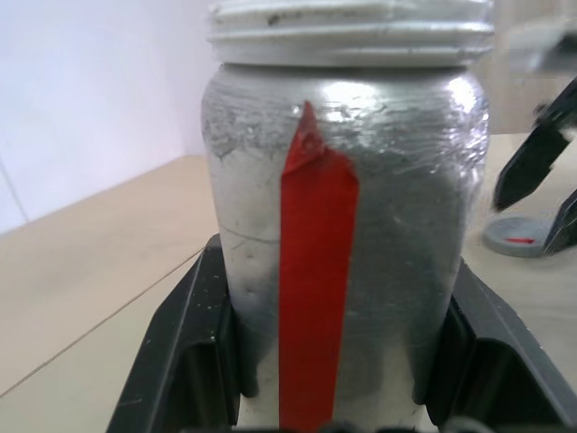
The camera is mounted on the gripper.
- Give the 3D distance separating point (238, 287) and point (399, 363). (Unit: centimetres) Tell me briefly.
- approx 3.0 centimetres
- Estimate depth: point (348, 412). (Unit: centimetres) Tell me briefly.
- Roughly 6.7 centimetres.
- In this image, is point (238, 287) over 8.8 centimetres away from the camera?
- no
- Tell me how far into the scene point (497, 300) sits, measured from the camera. (Unit: centimetres) Tell me briefly.
- Close to 6.6 centimetres.
- In this image, is point (449, 304) over 4.9 centimetres away from the camera?
- yes
